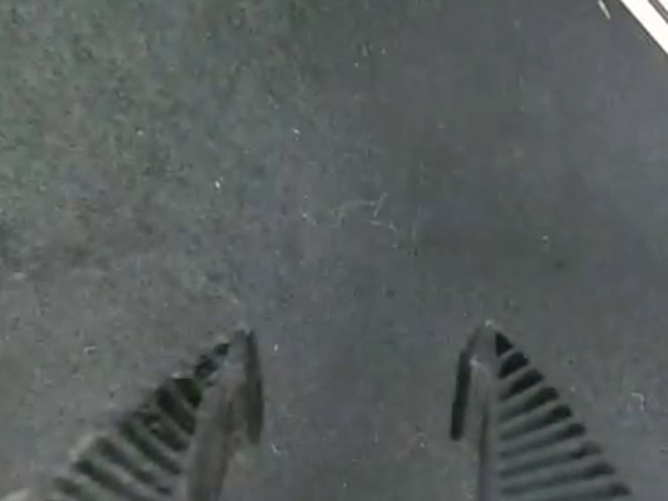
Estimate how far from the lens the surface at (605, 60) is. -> ~17.4 centimeters
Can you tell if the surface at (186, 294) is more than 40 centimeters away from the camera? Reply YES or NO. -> NO
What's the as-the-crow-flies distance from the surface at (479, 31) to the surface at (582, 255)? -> ~5.4 centimeters
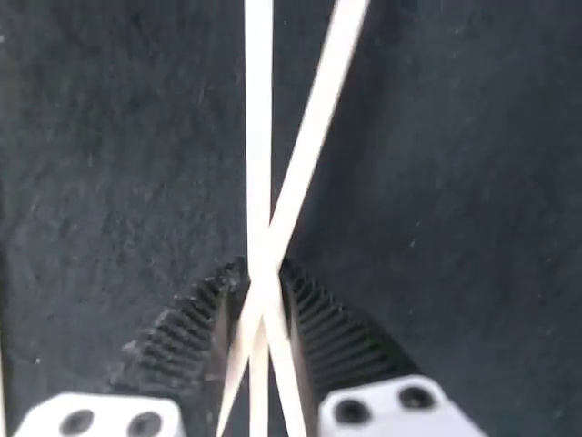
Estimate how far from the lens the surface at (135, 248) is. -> ~14.3 centimeters
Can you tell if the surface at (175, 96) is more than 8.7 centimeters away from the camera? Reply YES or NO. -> YES
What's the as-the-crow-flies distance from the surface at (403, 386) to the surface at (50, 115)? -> ~12.8 centimeters
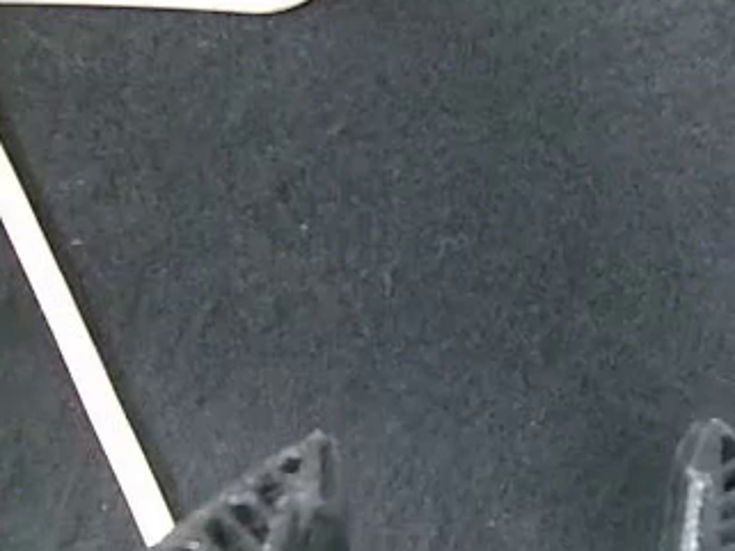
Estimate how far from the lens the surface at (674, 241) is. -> ~20.5 centimeters
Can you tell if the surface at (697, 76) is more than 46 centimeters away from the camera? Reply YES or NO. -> NO
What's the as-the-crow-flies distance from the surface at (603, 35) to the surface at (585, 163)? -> ~3.0 centimeters
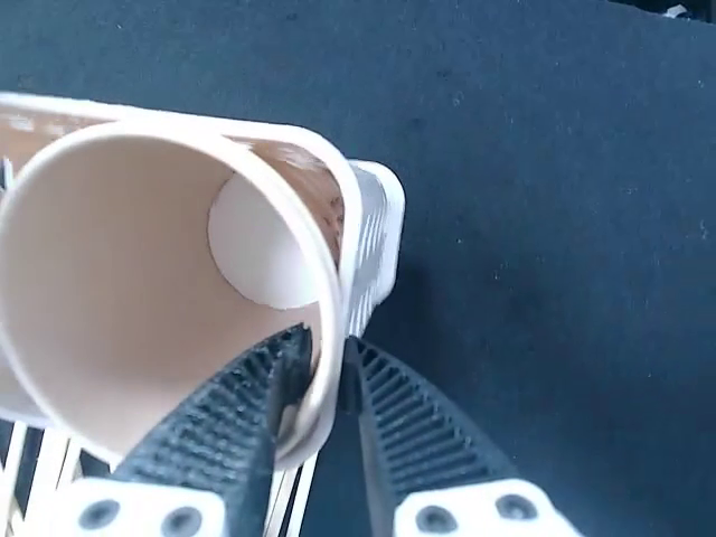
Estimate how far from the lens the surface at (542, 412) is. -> ~25.8 centimeters
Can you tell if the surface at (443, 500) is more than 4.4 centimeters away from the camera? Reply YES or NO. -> YES
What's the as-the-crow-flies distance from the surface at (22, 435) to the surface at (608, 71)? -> ~40.2 centimeters
